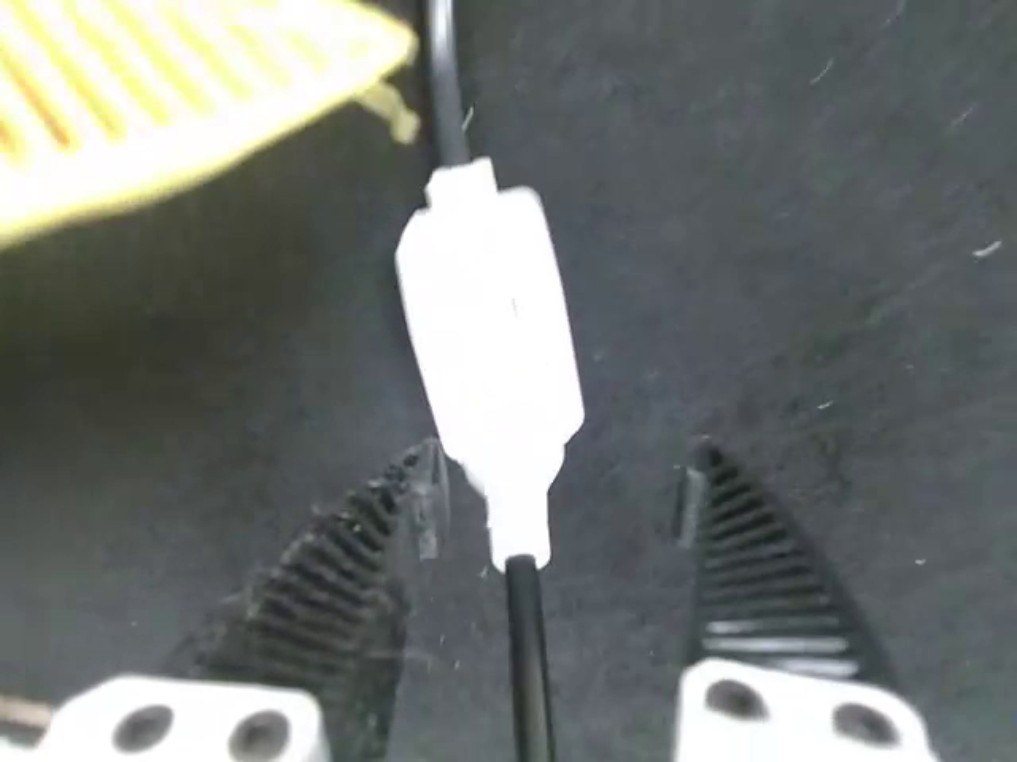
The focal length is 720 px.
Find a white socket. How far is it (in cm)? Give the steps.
Location: (490, 357)
Endpoints: (423, 383), (573, 348)
Apparent size = sqrt((573 - 423)**2 + (383 - 348)**2) = 154 px
Actual size ~ 3.0 cm
Depth = focal length * actual size / apparent size = 720 * 3.0 / 154 = 14.0 cm
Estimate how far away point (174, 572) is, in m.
0.18
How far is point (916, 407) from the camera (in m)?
0.17
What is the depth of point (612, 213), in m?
0.15
